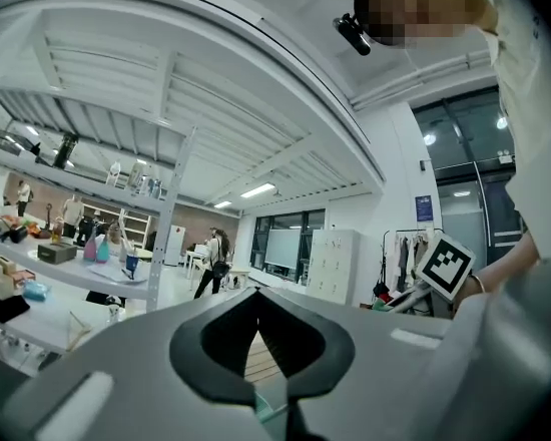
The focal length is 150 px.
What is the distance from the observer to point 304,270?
4.27m

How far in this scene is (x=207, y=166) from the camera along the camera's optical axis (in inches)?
120.90

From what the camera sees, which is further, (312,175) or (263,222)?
(263,222)

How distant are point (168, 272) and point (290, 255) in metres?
3.80

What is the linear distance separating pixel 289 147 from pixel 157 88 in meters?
1.92

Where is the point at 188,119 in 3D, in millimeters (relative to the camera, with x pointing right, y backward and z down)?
(-1202, -1688, -1439)

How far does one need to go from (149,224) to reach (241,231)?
11.220 feet

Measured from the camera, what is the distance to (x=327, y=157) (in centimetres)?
246.3

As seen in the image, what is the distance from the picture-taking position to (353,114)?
3.21m

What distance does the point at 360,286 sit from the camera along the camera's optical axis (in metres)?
2.79

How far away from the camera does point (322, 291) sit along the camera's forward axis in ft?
9.54

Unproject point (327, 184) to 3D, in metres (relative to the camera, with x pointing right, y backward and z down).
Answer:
(1.215, -3.444, -0.824)

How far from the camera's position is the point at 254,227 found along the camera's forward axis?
17.946ft

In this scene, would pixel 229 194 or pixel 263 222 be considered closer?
pixel 229 194

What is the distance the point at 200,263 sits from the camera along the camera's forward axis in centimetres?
280.6

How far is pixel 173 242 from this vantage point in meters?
4.75

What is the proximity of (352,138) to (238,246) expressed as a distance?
4985 millimetres

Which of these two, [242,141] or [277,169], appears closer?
[242,141]

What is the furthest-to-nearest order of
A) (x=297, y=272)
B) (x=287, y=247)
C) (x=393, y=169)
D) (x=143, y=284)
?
(x=287, y=247), (x=297, y=272), (x=393, y=169), (x=143, y=284)

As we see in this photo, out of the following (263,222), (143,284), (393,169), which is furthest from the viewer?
(263,222)

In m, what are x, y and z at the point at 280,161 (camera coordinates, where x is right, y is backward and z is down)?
(0.088, -2.474, -0.996)

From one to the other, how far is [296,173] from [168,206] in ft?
9.30

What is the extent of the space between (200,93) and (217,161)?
157.5cm
